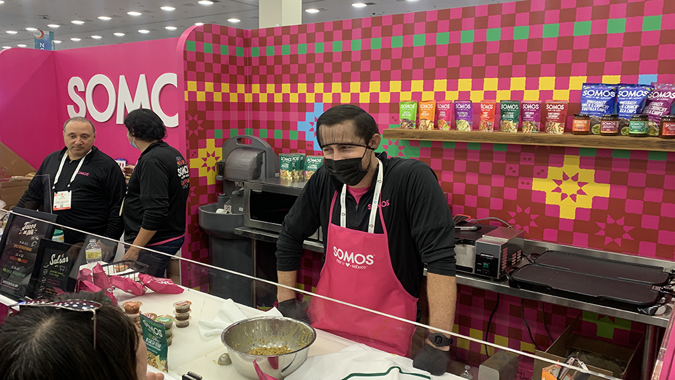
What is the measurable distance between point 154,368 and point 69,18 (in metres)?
12.7

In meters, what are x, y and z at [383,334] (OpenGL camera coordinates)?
(0.14, -0.43, -1.53)

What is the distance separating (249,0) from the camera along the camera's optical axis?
9.72 m

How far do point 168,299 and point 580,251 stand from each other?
247 cm

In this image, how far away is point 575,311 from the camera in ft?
10.5

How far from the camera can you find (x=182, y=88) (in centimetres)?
428

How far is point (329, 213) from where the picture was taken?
7.42 ft

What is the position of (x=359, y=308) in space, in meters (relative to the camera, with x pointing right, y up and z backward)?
(0.07, -0.36, -1.54)

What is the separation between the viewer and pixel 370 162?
2139 millimetres

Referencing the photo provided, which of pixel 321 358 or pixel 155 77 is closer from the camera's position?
pixel 321 358

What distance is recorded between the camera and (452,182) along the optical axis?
12.2 ft

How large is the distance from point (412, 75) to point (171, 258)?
7.88 ft

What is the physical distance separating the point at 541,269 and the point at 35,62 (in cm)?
589

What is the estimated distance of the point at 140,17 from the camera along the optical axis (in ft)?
38.3

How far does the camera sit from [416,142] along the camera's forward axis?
3.86m

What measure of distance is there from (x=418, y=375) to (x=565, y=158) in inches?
90.8

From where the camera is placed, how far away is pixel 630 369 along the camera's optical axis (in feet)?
9.43

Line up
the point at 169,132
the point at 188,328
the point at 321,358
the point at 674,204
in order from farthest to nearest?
the point at 169,132 → the point at 674,204 → the point at 188,328 → the point at 321,358

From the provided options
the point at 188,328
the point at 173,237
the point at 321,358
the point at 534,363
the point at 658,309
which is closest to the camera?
the point at 534,363

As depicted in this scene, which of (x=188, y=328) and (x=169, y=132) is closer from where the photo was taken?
(x=188, y=328)

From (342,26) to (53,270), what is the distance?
286 centimetres

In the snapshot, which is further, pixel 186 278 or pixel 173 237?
pixel 173 237

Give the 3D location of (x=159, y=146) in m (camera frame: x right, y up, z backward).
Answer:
(-1.18, 0.29, -3.40)
